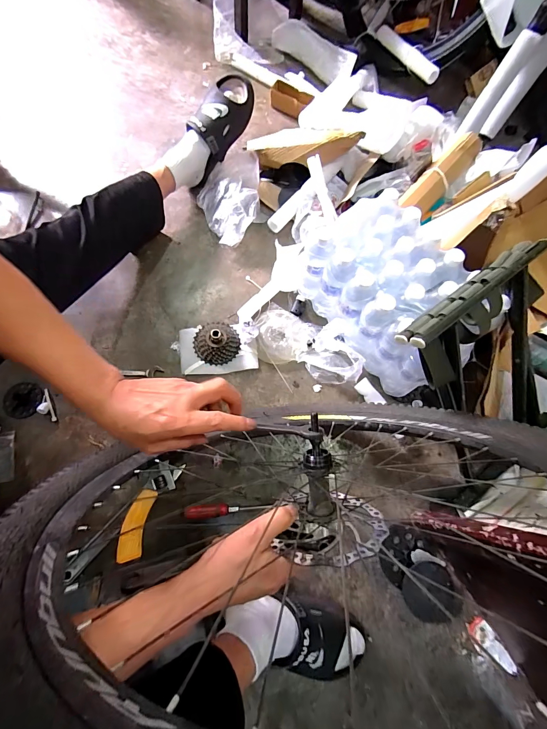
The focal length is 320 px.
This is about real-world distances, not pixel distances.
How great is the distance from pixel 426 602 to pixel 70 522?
0.663 m

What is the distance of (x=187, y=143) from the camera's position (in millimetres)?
799

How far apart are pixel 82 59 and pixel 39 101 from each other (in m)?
0.377

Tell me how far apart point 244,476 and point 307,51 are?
1348 mm

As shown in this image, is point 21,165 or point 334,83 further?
point 21,165

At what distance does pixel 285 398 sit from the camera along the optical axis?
74.2 cm

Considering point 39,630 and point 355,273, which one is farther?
point 355,273

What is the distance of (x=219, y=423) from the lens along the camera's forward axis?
358mm

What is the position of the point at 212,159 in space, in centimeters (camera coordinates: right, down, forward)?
(-15.6, -52.6, 83.2)

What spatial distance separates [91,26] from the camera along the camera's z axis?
1093mm

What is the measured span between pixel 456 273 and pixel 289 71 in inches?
38.32

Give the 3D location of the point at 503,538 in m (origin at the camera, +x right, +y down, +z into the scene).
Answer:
(0.310, 0.235, 0.437)

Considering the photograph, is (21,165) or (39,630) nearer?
(39,630)

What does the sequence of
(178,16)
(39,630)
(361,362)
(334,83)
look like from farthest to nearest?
(178,16) → (334,83) → (361,362) → (39,630)

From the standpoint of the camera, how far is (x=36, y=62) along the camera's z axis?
1288 mm

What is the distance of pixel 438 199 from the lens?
843mm

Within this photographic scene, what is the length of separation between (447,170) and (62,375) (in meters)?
1.011

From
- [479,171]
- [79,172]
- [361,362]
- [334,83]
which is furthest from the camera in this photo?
[79,172]

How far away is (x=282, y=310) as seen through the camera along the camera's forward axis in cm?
79.9

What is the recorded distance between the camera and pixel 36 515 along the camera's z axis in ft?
1.028

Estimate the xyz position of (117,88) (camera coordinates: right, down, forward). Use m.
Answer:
(-0.504, -0.891, 1.045)

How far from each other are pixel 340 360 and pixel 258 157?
1.984ft

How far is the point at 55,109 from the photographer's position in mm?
1330
